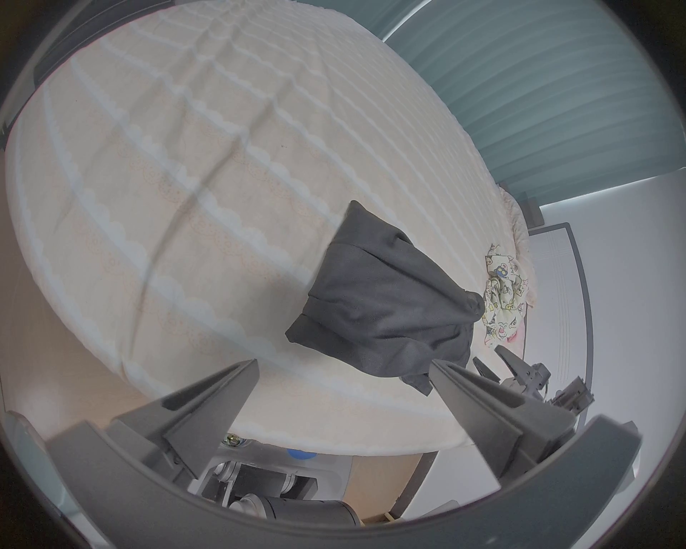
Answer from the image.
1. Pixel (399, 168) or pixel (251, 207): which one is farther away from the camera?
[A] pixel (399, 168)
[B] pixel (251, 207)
[A]
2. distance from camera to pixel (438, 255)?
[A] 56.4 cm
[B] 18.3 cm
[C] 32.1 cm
[C]
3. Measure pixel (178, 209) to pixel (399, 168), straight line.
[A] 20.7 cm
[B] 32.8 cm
[B]
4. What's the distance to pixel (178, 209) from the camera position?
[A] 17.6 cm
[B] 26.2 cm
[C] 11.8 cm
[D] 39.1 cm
[C]
